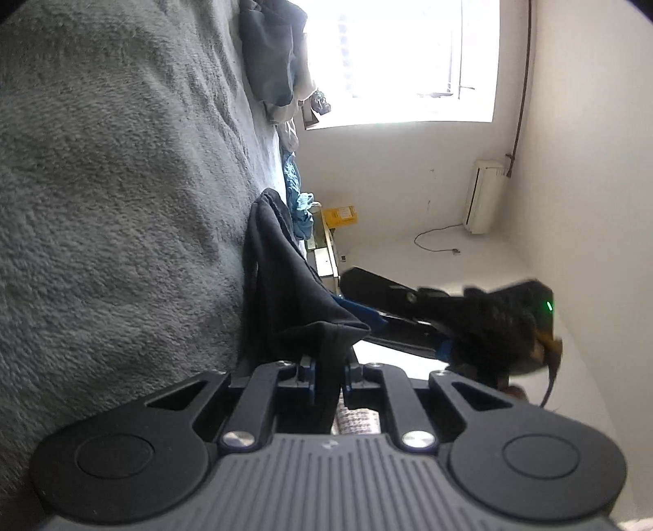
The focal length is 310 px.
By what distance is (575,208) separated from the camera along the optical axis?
175.9 cm

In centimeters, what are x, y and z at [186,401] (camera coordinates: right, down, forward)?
(-4.2, 3.6, 7.7)

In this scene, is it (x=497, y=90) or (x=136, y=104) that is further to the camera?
(x=497, y=90)

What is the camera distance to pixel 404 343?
0.214 meters

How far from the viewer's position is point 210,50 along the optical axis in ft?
0.549

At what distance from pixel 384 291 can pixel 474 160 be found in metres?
2.871

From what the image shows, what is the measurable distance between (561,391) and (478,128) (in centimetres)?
233.7

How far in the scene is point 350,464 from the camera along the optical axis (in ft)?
0.173

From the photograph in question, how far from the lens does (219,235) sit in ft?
0.525

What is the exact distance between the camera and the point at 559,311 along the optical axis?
209.3 cm

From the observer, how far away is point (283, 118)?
58.1 centimetres

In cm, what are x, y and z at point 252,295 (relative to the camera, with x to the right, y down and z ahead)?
(-5.1, 1.1, 20.3)

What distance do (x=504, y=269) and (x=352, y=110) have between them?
203.7 centimetres

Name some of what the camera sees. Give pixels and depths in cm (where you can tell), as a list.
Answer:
- dark garment (280, 286)
- bed (123, 205): 7.3 cm

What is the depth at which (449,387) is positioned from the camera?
0.264 ft

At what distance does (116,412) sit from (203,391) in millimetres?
26

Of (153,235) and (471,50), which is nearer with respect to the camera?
(153,235)

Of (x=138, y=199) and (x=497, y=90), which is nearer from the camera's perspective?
(x=138, y=199)
